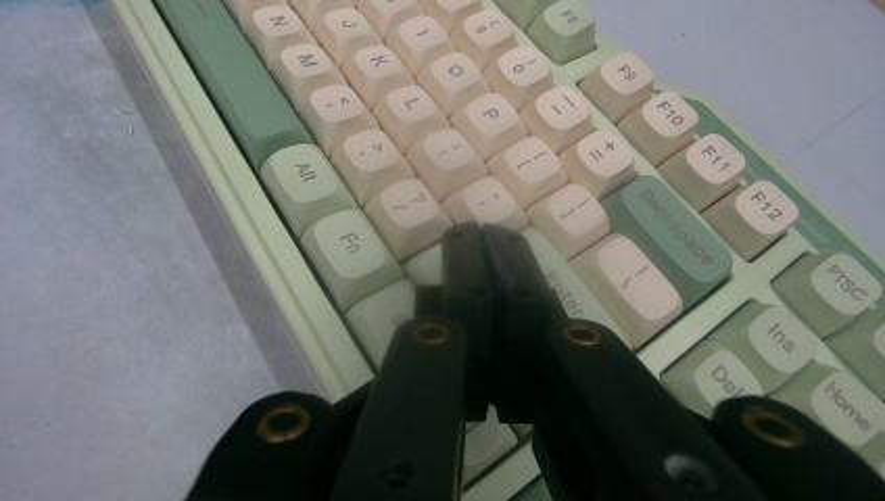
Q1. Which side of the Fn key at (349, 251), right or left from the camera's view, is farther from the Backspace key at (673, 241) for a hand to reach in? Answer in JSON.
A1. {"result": "left"}

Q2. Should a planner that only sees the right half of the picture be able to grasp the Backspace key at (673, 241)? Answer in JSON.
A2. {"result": "yes"}

